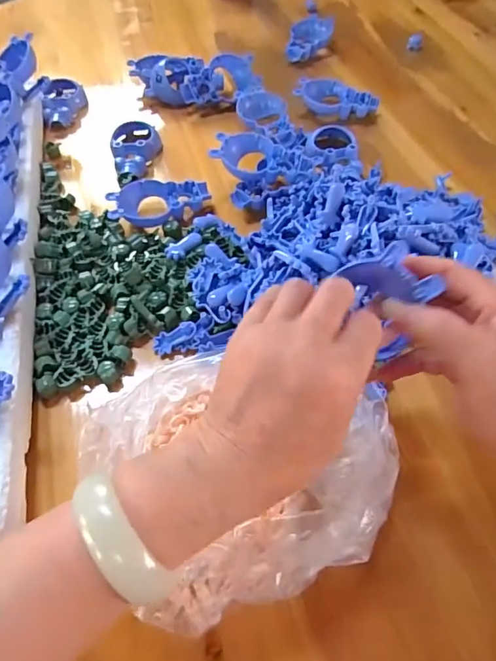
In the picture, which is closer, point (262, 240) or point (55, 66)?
point (262, 240)

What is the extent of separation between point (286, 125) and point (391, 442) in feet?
1.30

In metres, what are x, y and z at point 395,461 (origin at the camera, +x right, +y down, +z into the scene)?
(0.098, 0.087, 0.301)

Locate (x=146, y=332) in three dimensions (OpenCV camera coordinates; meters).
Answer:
(-0.086, 0.002, 0.384)

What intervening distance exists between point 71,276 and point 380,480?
1.022 ft

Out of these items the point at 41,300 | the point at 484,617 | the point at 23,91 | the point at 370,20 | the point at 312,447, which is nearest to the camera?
the point at 312,447

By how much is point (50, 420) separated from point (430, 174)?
0.45 m

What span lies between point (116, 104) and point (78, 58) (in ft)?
0.38

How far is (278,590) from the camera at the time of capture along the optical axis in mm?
261

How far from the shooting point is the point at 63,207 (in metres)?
0.48

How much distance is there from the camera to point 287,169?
1.536ft

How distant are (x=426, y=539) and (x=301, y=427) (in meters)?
0.16

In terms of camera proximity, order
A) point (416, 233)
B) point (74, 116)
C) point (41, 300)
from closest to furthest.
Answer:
point (416, 233)
point (41, 300)
point (74, 116)

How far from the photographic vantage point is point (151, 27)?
0.74 m

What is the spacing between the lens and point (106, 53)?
27.26 inches

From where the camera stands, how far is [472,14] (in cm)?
75.6

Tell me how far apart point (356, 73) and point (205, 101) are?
0.717ft

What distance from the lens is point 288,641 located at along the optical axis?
0.27 metres

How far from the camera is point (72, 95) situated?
23.43 inches

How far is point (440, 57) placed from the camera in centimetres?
67.0

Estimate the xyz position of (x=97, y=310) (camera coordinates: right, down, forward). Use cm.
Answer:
(-13.1, -1.7, 39.3)

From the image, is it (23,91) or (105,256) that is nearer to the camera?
(105,256)

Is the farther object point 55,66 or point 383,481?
point 55,66
